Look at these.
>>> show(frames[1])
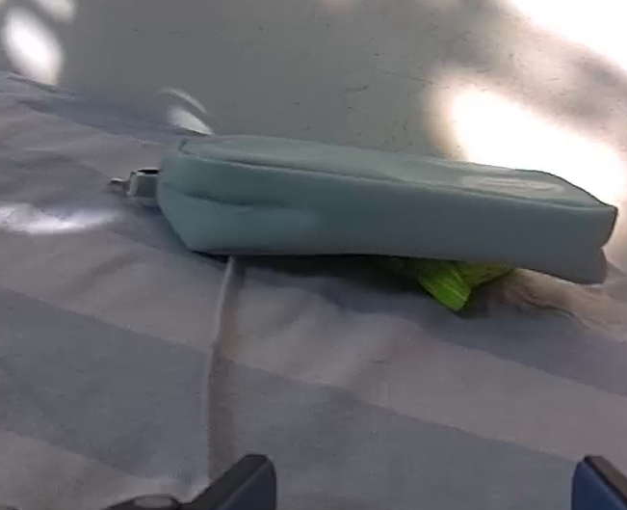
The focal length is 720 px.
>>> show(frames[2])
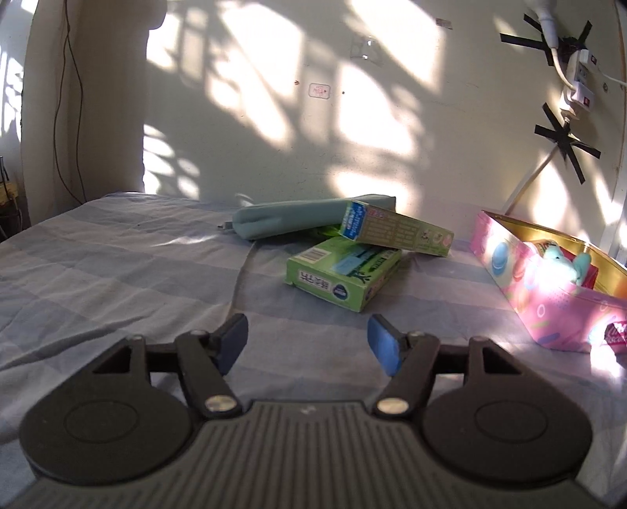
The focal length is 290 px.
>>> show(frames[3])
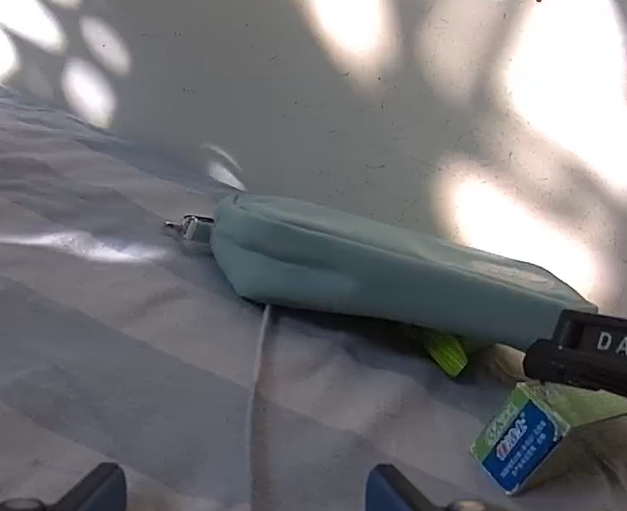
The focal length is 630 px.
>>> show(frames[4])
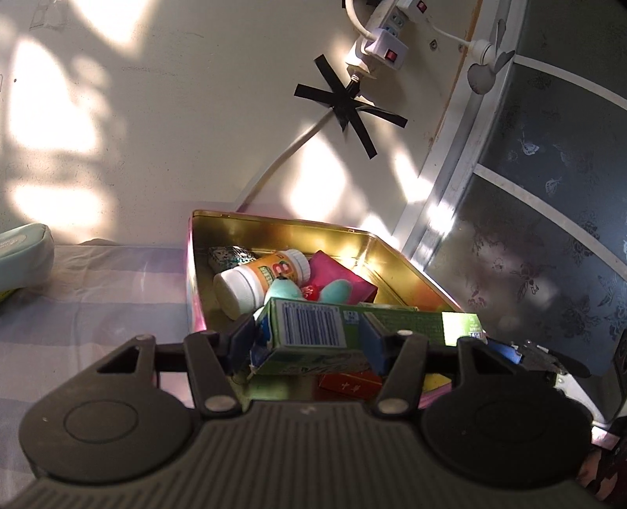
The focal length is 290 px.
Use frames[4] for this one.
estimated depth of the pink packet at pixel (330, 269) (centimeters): 37.4
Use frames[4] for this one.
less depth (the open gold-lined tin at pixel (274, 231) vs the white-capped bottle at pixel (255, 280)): white-capped bottle
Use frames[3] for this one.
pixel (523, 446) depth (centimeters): 23.6
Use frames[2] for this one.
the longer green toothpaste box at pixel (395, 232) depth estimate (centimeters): 32.0
